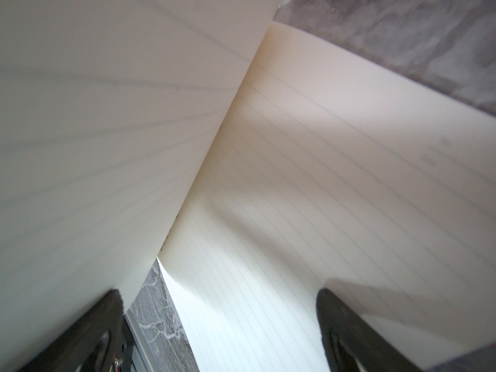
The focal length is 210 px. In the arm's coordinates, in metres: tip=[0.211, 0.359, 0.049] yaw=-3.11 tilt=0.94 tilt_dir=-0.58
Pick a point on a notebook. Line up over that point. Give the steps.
Notebook: pixel (410, 169)
Going straight down, the gripper lands at: (270, 279)
Gap right in the picture ~ 0.061 m
Gap up in the picture ~ 0.055 m
Picture right, in the arm's axes = (cos(yaw), sin(yaw)) = (cos(-3.11), sin(-3.11)) = (-1.000, -0.032)
Picture up, in the arm's axes = (-sin(yaw), cos(yaw)) = (0.032, -1.000)
Move = gap right * picture right + gap up * picture up = 0.061 * (-1.000, -0.032) + 0.055 * (0.032, -1.000) = (-0.059, -0.057) m
New position = tip + move = (0.211, 0.359) + (-0.059, -0.057) = (0.152, 0.302) m
Distance to move = sqrt((-0.059)**2 + (-0.057)**2) = 0.082 m
Already lined up (within 0.02 m)? 0.082 >= 0.02, so no
